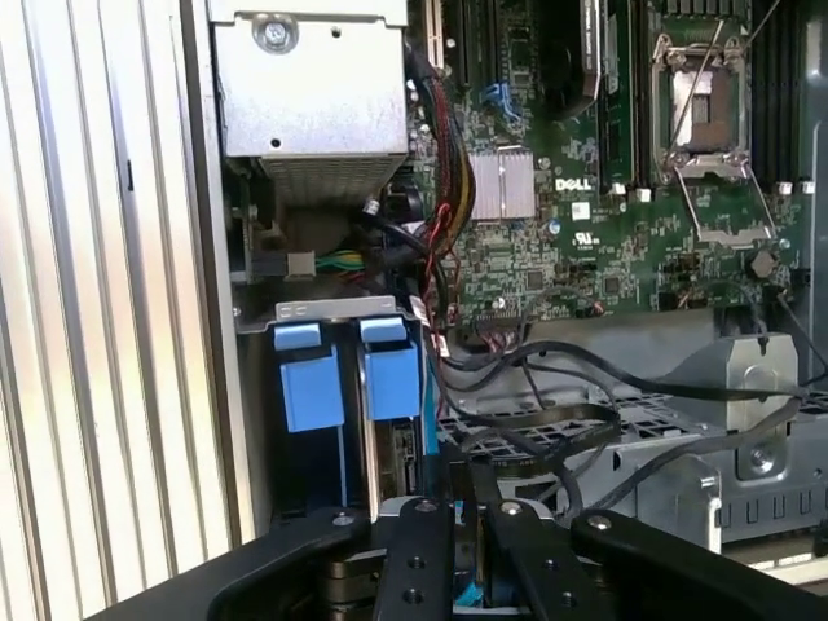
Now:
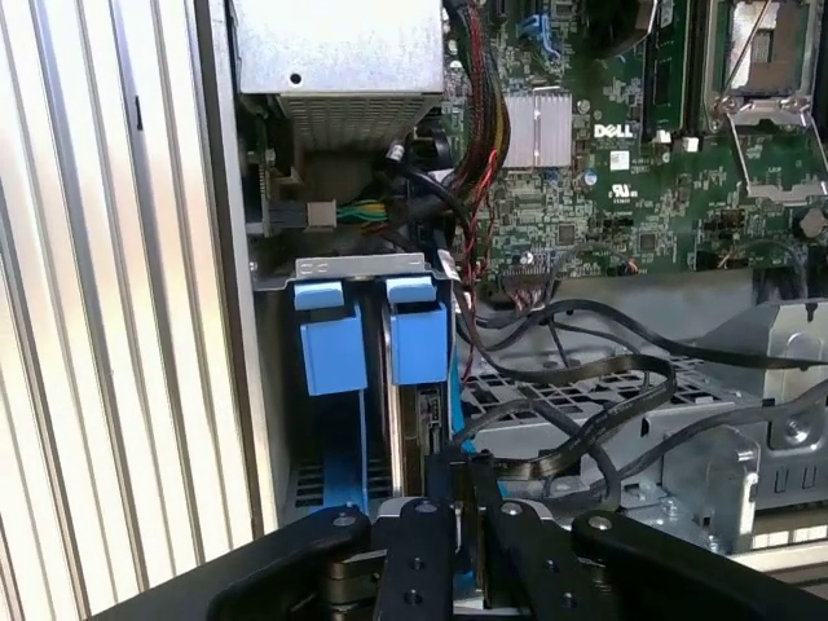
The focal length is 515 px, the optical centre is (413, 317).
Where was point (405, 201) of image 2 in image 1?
[381, 251]
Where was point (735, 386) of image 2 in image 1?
[701, 419]
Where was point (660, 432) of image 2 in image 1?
[631, 465]
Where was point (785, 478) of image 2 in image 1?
[756, 508]
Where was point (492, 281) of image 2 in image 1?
[466, 325]
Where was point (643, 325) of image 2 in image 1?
[612, 364]
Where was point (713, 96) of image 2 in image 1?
[661, 152]
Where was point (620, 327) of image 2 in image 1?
[591, 367]
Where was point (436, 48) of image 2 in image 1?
[400, 115]
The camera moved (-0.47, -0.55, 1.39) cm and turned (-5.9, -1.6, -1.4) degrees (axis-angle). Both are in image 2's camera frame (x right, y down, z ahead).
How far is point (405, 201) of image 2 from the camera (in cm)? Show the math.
Same point in image 1: (381, 251)
Lens distortion: small
Without the rotation = (381, 251) rotated by (5.9, 1.6, 1.4) degrees = (397, 196)
Disparity in x = 397 - 405 = -8 px, too small to triangulate
Estimated depth ≈ 25.5 cm
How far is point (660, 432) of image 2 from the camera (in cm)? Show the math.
Same point in image 1: (631, 465)
Lens distortion: small
Without the rotation = (631, 465) rotated by (5.9, 1.6, 1.4) degrees = (640, 416)
Disparity in x = 640 - 660 = -20 px
Pixels from centre = 640 - 413 = 227 px
Depth = (focal length × move right - pixels from centre × move ahead) / disparity = (515 × (-0.47) - 227 × 1.39) / (-20) = (-242.05 - 315.53) / (-20) = -557.58 / (-20) = 27.9 cm
